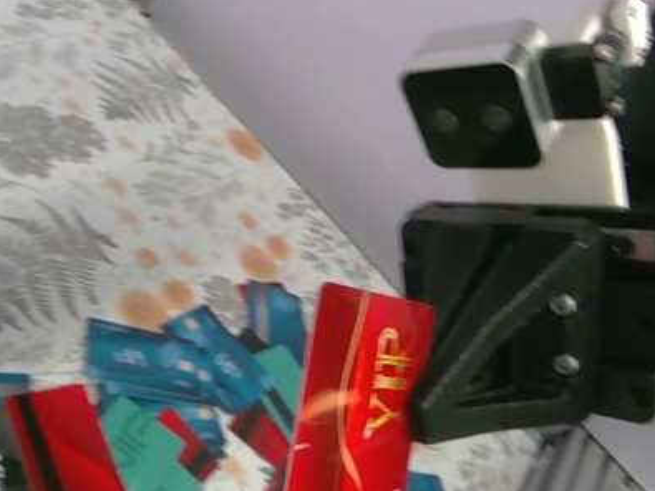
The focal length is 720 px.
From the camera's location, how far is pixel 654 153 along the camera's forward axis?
0.293 meters

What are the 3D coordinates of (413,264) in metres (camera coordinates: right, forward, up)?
(0.031, 0.270, -0.007)

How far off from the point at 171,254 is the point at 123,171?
9.2cm

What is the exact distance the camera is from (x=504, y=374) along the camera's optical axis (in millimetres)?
245

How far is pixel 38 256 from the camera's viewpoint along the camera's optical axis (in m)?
0.499

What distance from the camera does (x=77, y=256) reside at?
522 millimetres

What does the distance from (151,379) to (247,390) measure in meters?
0.082

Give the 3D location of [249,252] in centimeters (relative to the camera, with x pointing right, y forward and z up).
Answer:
(-7.2, 65.1, -0.7)

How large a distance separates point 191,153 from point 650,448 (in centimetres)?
56.5

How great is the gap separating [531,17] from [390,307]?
0.584m

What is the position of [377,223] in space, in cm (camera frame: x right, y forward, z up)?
(5.3, 82.4, 2.4)

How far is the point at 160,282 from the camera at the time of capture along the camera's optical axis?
55.8 centimetres

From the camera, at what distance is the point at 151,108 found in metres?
0.705

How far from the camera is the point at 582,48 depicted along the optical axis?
0.726 ft

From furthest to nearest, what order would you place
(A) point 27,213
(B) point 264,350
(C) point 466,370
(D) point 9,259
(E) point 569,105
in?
(B) point 264,350, (A) point 27,213, (D) point 9,259, (E) point 569,105, (C) point 466,370

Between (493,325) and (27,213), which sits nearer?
(493,325)

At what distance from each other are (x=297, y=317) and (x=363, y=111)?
0.276 metres

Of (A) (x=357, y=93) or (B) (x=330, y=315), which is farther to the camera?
(A) (x=357, y=93)

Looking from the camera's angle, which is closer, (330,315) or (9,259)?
(330,315)

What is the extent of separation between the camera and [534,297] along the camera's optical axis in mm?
220

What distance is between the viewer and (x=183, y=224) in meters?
0.619

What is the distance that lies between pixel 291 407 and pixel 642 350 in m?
0.352

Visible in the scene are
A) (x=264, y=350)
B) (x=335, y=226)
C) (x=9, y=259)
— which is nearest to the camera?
(x=9, y=259)
